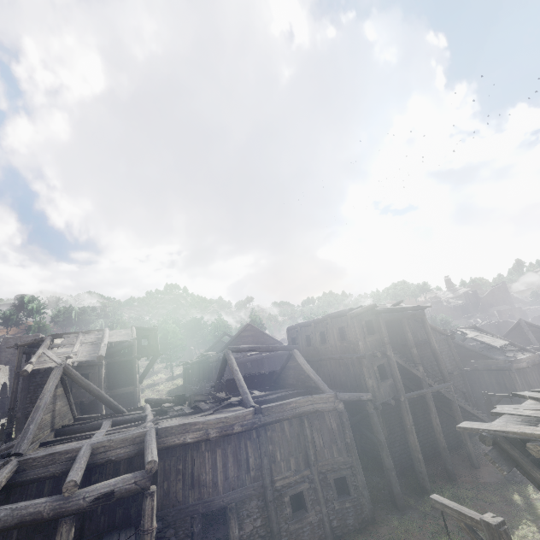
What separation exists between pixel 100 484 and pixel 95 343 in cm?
1907

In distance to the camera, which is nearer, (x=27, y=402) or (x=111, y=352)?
(x=27, y=402)

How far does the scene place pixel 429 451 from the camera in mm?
19175

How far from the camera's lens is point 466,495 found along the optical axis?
48.5ft

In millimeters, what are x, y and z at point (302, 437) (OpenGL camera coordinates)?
(1632, -8373, -13519)

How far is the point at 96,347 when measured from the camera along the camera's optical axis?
2402cm

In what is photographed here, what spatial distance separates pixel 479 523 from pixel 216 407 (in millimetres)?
11584

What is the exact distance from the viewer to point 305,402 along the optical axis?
14.2 metres

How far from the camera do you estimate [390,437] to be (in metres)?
18.2

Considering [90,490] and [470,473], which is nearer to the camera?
[90,490]

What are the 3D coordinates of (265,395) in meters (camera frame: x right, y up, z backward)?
(-0.31, -8.29, -17.80)

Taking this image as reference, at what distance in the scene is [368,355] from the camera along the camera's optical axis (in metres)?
17.3

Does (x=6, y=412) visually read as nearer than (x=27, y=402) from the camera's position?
No

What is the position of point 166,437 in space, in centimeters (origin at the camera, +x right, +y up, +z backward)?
(-434, -710, -1137)

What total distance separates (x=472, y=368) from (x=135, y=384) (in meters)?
31.0

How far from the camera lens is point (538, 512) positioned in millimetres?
12818

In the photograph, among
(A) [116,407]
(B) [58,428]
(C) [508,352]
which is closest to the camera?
(B) [58,428]

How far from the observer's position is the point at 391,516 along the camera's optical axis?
44.9 ft

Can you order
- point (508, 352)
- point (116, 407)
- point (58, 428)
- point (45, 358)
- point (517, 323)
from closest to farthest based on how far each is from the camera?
point (58, 428) → point (116, 407) → point (45, 358) → point (508, 352) → point (517, 323)

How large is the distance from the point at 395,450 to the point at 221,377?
41.1 feet

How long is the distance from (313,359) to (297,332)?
3.00 m

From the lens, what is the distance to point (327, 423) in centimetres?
1423

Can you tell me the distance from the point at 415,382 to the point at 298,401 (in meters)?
11.8
